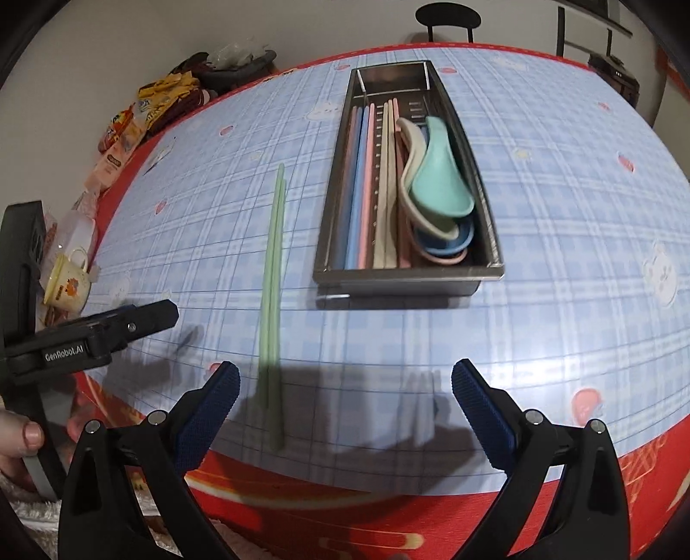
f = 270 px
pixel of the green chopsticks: (x=273, y=293)
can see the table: Yes
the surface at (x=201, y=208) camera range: 27 cm
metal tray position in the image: (x=414, y=280)
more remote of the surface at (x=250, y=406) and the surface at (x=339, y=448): The surface at (x=250, y=406)
